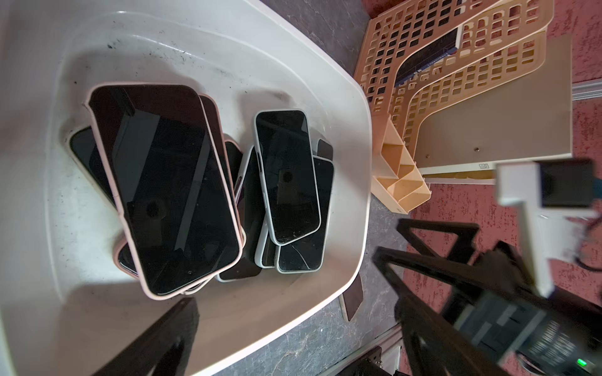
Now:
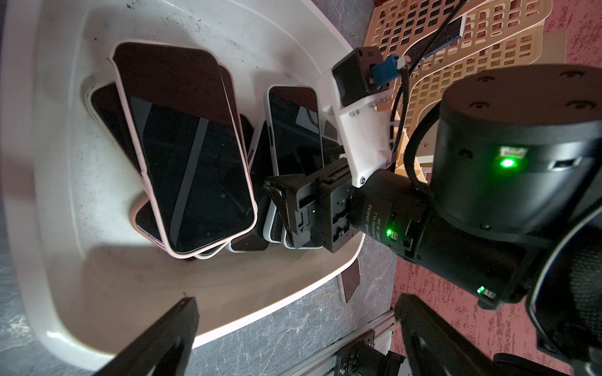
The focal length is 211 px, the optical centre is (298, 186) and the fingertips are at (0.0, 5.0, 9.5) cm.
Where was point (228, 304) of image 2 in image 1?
[217, 339]
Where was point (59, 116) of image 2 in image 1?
[37, 162]
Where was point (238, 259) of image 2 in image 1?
[229, 287]
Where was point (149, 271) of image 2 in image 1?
[134, 307]
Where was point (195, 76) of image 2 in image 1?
[174, 112]
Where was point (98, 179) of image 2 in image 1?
[80, 220]
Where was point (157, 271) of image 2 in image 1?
[143, 307]
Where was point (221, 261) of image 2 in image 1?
[210, 291]
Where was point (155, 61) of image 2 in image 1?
[133, 102]
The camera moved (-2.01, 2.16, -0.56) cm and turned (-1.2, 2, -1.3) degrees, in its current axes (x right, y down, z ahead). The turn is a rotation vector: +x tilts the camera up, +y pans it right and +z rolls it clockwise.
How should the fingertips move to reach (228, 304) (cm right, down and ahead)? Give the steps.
Match in image 1: (217, 339)
Lens distortion: small
Corrected for the turn = (217, 339) rotated by (1.2, -2, 1.3) degrees = (206, 333)
Disparity in y = 333 - 304 = 29 px
Pixels from centre = 333 - 186 = 147 px
Depth = (focal length * move down - pixels from centre * move ahead) / disparity = (211 * 2.16 - 147 * (-0.56)) / 29 = (455.76 - (-82.32)) / 29 = 538.08 / 29 = 18.6 cm
Right of the camera: about -6.2 cm
Down from the camera: about 9.8 cm
From the fingertips = (right, down, depth) - fingertips = (-6.2, 9.8, 18.6) - (0.0, 5.0, 9.5) = (-6.2, 4.8, 9.1) cm
Between the fingers? no
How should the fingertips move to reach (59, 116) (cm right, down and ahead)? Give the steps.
Match in image 1: (37, 162)
Lens distortion: small
Corrected for the turn = (37, 162) rotated by (1.2, -2, 1.3) degrees = (17, 150)
Disparity in x = 17 - 59 = -42 px
Pixels from centre = 17 - 298 = -281 px
Depth = (focal length * move right - pixels from centre * move ahead) / disparity = (211 * (-2.01) - (-281) * (-0.56)) / (-42) = (-424.11 - 157.36) / (-42) = -581.47 / (-42) = 13.8 cm
Right of the camera: about -15.7 cm
Down from the camera: about -4.3 cm
From the fingertips = (right, down, depth) - fingertips = (-15.7, -4.3, 13.8) - (0.0, 5.0, 9.5) = (-15.7, -9.3, 4.3) cm
Between the fingers? no
